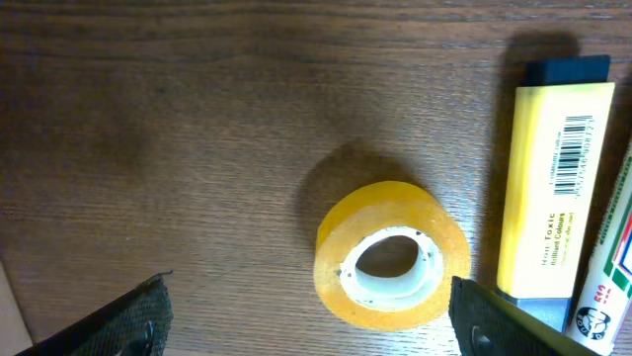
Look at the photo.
For the yellow highlighter at pixel (565, 92) to line up with the gripper, a person would need to move it in this view to the left.
In this photo, the way the yellow highlighter at pixel (565, 92) must go, left or right, to reach the roll at pixel (389, 209) is left.
The yellow highlighter at pixel (565, 92) is the target; the vertical direction the roll at pixel (389, 209) needs to travel in the image is up.
